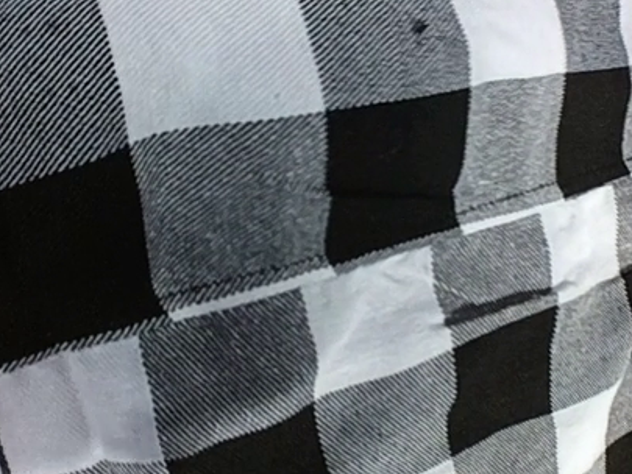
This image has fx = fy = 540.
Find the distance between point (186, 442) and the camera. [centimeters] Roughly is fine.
approximately 11 centimeters
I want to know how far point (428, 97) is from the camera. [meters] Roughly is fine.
approximately 0.11 meters
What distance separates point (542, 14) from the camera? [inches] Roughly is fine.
approximately 5 inches
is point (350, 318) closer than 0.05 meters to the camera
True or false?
false
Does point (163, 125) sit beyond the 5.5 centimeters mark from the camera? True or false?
true
